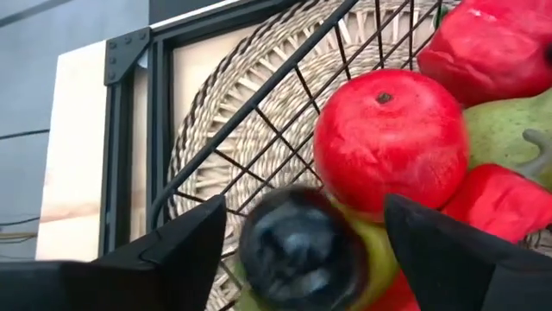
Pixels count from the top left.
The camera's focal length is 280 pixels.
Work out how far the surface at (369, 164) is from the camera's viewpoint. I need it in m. roughly 0.131m
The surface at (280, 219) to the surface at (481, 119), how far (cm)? roughly 12.7cm
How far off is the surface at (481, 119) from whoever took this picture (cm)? roughly 15.5cm
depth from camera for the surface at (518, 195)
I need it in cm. roughly 12.2cm
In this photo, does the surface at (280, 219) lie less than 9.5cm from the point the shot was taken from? no
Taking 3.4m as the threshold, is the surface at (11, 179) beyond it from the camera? no
